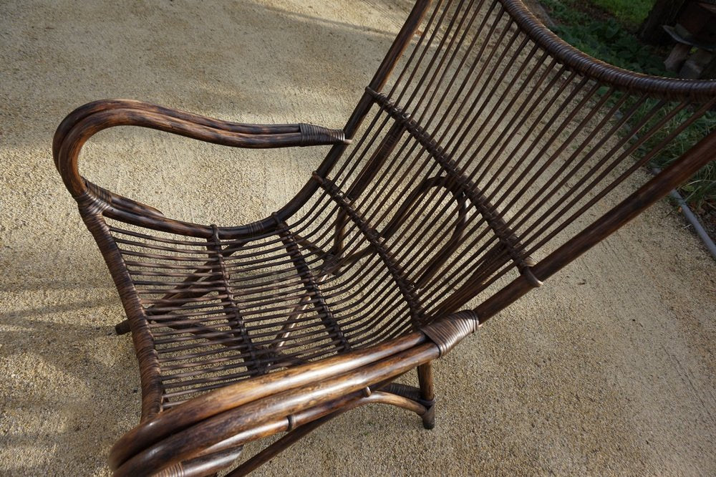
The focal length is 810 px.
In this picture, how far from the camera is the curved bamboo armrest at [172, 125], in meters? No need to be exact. 1.43 meters
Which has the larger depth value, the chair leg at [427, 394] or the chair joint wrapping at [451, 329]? The chair leg
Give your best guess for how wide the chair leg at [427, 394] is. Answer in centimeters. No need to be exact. 3 centimeters
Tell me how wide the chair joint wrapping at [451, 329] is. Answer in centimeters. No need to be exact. 5 centimeters
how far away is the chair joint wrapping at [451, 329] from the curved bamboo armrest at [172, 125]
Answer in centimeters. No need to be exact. 60 centimeters
